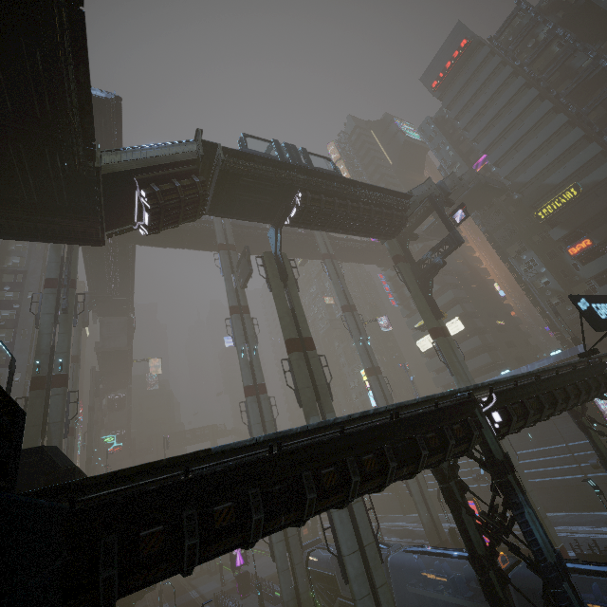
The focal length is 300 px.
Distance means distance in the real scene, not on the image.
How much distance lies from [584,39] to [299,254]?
4863 cm

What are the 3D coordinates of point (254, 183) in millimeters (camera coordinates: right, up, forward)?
(-3460, 8499, 21500)

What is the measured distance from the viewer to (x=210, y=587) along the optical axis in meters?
42.2

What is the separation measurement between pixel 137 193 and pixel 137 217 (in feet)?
5.92

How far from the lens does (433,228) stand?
49688 millimetres

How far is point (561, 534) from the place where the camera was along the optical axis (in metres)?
26.6

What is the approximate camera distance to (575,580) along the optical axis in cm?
1995

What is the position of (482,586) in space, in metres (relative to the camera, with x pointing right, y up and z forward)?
(6.49, -10.28, 11.02)

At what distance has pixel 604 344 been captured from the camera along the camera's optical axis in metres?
37.4

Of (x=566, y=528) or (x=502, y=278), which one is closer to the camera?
(x=566, y=528)

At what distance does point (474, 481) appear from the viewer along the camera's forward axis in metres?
38.6

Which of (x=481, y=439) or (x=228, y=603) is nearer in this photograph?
(x=481, y=439)

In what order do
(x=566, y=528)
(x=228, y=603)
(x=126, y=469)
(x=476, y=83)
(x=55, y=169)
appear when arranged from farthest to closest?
(x=476, y=83)
(x=228, y=603)
(x=566, y=528)
(x=55, y=169)
(x=126, y=469)

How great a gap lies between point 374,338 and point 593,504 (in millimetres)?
51253

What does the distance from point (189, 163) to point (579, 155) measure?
4559 centimetres

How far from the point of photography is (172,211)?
18.1m

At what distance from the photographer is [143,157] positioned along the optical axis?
1706 centimetres

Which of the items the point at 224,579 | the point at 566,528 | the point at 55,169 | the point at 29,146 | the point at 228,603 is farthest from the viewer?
the point at 224,579

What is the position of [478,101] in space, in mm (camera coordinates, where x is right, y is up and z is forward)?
(27423, 31584, 47562)

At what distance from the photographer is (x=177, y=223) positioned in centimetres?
1947

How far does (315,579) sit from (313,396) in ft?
61.4

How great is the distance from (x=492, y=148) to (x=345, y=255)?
27.3 meters

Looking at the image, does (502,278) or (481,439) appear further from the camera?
(502,278)
